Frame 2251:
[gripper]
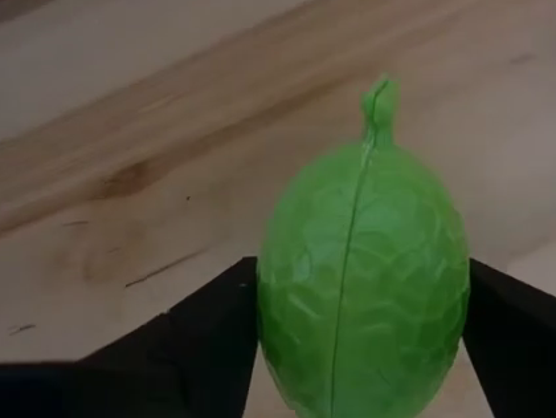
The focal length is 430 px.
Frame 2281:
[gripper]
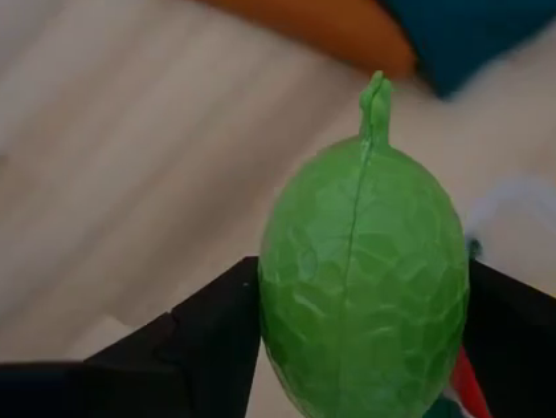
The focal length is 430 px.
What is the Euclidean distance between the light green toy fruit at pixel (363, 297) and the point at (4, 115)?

9.0 inches

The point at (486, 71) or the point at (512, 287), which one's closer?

The point at (512, 287)

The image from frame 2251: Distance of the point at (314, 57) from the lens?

4.5 inches

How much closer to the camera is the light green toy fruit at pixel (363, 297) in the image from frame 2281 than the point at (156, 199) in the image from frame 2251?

1.9 inches

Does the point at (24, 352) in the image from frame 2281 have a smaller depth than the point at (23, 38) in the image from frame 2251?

Nope

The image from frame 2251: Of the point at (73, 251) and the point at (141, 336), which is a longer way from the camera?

The point at (73, 251)

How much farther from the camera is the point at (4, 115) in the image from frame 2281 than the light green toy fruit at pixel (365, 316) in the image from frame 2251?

6.0 inches

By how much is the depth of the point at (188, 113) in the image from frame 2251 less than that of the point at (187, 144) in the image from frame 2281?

4.8 inches

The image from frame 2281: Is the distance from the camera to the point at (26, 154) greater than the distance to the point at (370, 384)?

Yep

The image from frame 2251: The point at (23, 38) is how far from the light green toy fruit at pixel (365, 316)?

4.4 inches

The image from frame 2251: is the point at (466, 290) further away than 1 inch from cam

Yep

